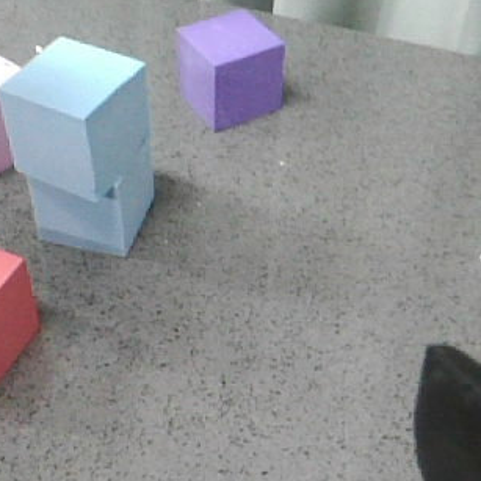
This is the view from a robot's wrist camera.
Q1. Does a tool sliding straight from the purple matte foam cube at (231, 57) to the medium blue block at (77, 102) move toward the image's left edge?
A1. yes

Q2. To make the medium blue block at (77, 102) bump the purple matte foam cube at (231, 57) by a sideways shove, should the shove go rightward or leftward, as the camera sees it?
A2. rightward

